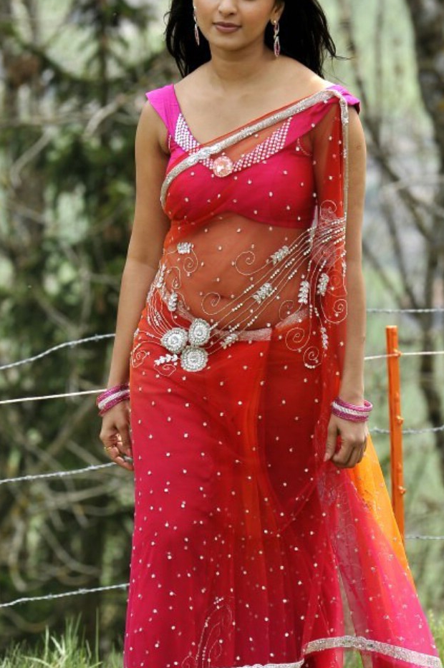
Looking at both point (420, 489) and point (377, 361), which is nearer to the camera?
point (377, 361)

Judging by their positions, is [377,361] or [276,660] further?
[377,361]

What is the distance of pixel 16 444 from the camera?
22565 millimetres

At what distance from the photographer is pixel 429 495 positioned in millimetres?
27732

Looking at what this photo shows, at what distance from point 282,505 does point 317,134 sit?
0.91 metres

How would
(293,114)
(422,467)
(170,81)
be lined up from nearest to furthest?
(293,114), (170,81), (422,467)

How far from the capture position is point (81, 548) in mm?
22155

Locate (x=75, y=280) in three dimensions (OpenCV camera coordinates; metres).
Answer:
(-1.05, -0.39, 21.62)

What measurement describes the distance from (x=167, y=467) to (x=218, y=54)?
3.23 ft

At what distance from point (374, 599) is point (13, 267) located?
726 inches

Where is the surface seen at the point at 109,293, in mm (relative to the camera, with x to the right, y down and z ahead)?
(-787, -282, 21109)

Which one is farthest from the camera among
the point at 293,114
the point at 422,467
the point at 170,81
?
the point at 422,467

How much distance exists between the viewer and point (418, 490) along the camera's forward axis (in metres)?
26.9

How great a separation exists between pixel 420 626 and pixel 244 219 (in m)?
1.11

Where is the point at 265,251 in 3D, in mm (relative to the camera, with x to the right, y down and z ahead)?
(102, -193, 7053)

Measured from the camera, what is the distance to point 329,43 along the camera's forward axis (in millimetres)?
7347

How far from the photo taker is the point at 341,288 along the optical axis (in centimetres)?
716

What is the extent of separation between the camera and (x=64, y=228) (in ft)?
77.5

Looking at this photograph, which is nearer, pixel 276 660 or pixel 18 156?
pixel 276 660

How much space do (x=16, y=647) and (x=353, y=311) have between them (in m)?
2.68

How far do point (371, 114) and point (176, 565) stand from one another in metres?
19.1

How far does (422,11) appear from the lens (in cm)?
2092

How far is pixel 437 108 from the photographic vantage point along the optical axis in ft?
67.5
